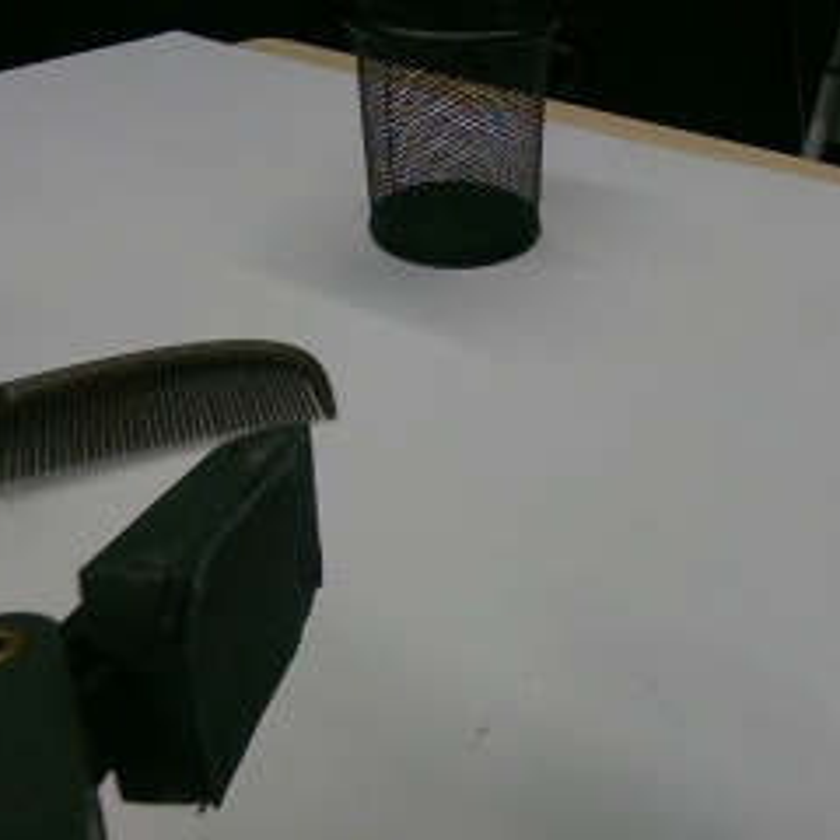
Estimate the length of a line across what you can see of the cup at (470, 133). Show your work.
Actual size ≈ 7.4 cm
Opposite edges: (365, 133), (540, 133)
Apparent size = 540 - 365 = 175 px
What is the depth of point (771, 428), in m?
0.271
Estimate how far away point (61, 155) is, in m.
0.416
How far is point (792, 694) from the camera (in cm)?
19.1
